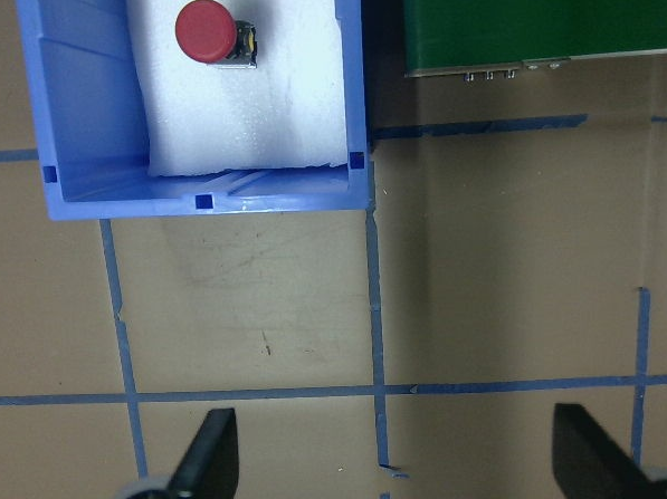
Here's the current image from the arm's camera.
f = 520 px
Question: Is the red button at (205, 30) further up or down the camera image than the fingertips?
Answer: up

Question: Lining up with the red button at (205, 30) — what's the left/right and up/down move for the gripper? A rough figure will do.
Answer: 11cm left / 16cm up

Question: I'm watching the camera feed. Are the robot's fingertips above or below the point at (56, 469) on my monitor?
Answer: above

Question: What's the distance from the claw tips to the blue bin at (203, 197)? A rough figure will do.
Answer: 20cm

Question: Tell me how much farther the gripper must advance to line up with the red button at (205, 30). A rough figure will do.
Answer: 18cm

